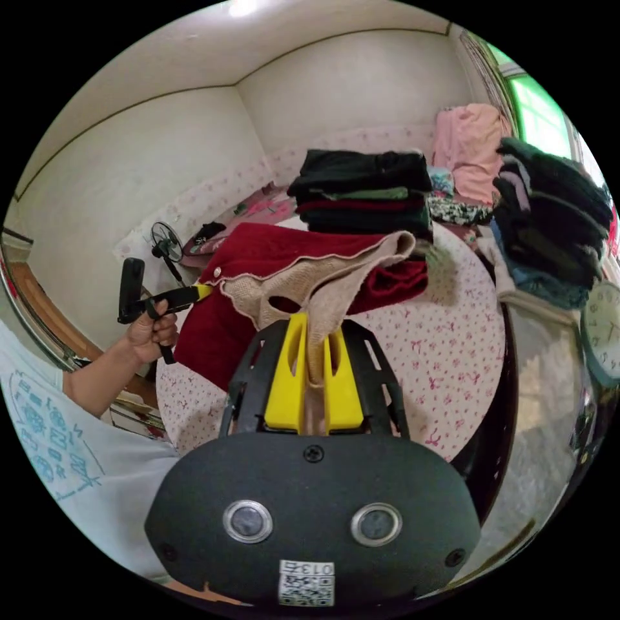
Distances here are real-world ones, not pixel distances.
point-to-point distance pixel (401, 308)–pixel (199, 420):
61.8 cm
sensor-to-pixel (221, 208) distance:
204.8 cm
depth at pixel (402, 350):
36.6 cm
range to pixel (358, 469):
4.0 cm
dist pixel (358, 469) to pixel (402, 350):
37.7 cm
